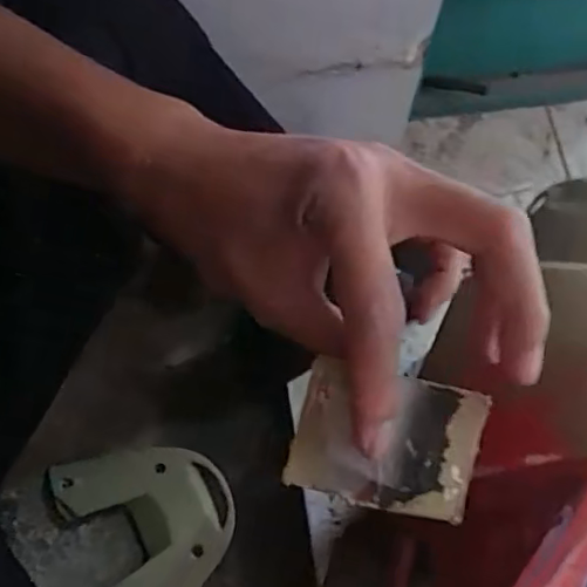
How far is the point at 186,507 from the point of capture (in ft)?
2.461

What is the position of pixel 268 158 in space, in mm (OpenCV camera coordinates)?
(-8, -43, 218)

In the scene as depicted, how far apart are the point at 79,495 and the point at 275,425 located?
0.232 m

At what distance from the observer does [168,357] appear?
789 mm

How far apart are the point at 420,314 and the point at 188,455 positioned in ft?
1.881

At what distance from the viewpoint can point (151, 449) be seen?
777 mm

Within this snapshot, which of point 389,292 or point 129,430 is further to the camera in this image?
point 129,430

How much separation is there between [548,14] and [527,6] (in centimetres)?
2.9

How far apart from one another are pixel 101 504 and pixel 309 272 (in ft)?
2.012

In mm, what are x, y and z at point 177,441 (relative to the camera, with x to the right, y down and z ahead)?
(-135, 172, 782)

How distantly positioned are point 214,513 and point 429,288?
0.574 metres

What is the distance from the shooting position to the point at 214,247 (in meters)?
0.241

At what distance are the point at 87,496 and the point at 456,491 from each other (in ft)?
2.022

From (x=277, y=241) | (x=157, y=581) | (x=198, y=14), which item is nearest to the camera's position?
(x=277, y=241)

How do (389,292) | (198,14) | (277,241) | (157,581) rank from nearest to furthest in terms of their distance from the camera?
(389,292)
(277,241)
(198,14)
(157,581)

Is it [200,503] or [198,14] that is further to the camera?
[200,503]

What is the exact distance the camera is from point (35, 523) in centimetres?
75.8

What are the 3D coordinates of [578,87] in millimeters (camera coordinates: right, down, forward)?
(381, -276, 912)

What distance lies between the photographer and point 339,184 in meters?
0.203

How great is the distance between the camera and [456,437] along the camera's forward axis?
22.0cm

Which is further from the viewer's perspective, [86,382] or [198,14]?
[86,382]

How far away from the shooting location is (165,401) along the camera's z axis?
78.8 centimetres

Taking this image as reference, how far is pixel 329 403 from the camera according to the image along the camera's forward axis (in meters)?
0.226
